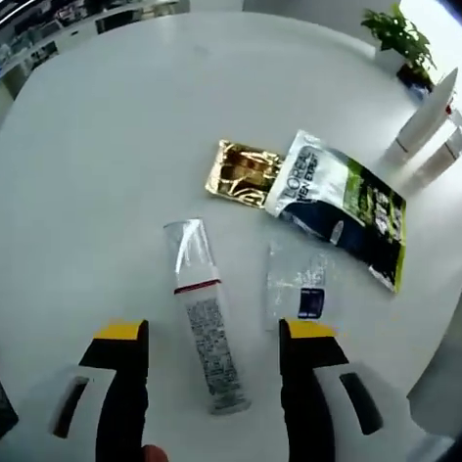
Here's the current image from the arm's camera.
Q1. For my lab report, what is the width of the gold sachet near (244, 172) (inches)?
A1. 2.1in

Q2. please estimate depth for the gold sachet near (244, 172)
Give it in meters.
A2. 0.166m

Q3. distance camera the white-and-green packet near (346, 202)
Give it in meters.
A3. 0.156m

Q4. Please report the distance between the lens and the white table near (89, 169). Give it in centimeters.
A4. 16.9cm

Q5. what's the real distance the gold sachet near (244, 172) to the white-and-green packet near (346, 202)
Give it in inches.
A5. 3.9in

